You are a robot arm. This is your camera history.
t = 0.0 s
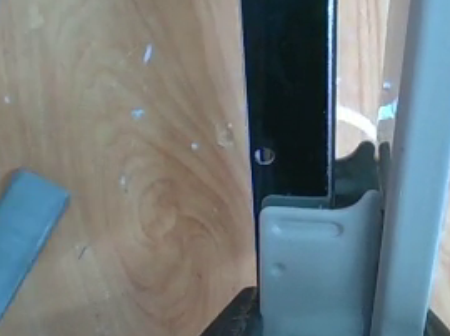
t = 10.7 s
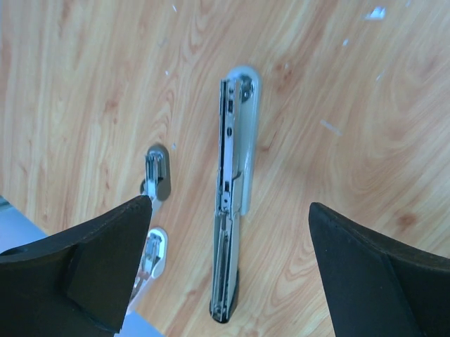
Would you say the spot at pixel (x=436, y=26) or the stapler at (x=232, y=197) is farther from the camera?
The stapler at (x=232, y=197)
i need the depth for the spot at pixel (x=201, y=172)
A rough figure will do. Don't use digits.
Thirty-two centimetres
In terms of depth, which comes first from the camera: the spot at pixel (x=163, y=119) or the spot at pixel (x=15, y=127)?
The spot at pixel (x=163, y=119)
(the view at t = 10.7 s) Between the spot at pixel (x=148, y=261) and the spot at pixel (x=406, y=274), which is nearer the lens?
The spot at pixel (x=406, y=274)
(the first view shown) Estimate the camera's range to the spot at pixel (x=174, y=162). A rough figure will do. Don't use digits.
Seventeen centimetres
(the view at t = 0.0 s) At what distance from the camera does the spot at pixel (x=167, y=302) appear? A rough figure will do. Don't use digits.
Eighteen centimetres
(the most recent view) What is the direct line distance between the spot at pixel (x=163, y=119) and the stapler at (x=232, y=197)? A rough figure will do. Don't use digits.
Thirteen centimetres
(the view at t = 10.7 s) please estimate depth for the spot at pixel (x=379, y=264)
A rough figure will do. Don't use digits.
Eight centimetres
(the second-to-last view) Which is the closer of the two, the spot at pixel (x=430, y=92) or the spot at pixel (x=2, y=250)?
The spot at pixel (x=430, y=92)
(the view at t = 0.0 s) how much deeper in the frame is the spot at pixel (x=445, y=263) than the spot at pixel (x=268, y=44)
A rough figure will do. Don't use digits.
Eleven centimetres
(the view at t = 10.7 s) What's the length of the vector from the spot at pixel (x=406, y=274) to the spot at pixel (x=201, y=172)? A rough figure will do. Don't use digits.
Twenty-six centimetres
